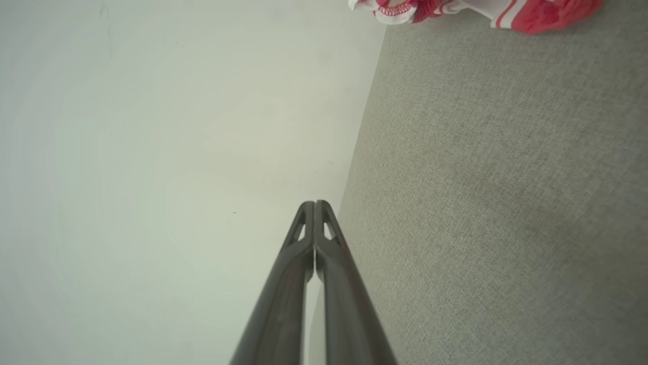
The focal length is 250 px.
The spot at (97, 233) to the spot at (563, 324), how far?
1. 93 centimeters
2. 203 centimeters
1. 93 centimeters
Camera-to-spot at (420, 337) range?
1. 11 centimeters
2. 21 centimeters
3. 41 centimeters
2. 21 centimeters
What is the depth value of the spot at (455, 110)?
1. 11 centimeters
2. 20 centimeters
2. 20 centimeters
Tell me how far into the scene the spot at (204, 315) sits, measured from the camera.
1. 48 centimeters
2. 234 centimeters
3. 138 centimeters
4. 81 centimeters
4. 81 centimeters
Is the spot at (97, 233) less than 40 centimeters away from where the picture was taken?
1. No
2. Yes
1. No
